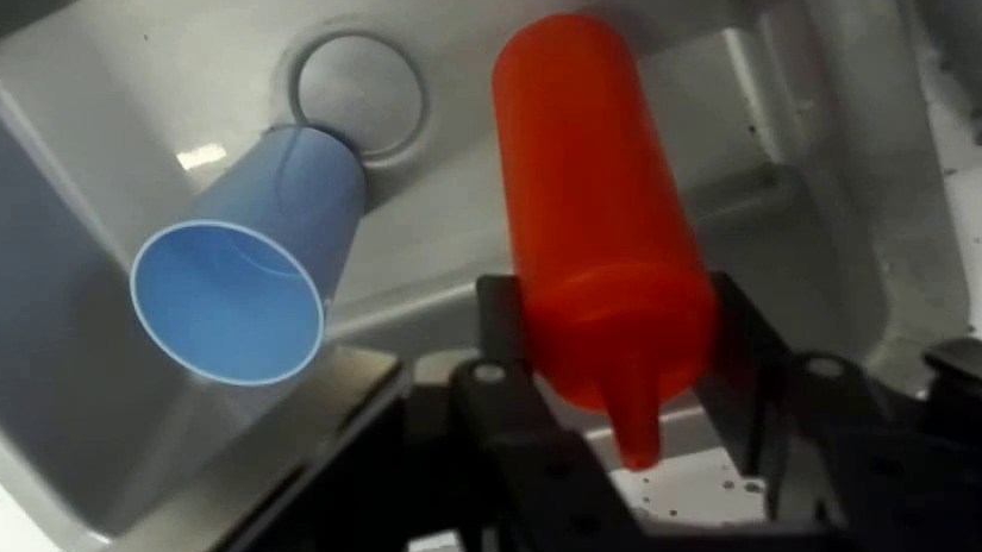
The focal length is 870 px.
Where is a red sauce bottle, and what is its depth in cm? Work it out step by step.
Pixel: (581, 152)
Edges: (513, 257), (689, 227)
Apparent size = sqrt((689 - 513)^2 + (257 - 227)^2) = 179 px
Real size: about 3.3 cm
Depth = focal length * real size / apparent size = 870 * 3.3 / 179 = 16.0 cm
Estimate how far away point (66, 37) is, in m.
0.259
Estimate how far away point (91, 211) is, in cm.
28.6
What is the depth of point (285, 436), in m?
0.110
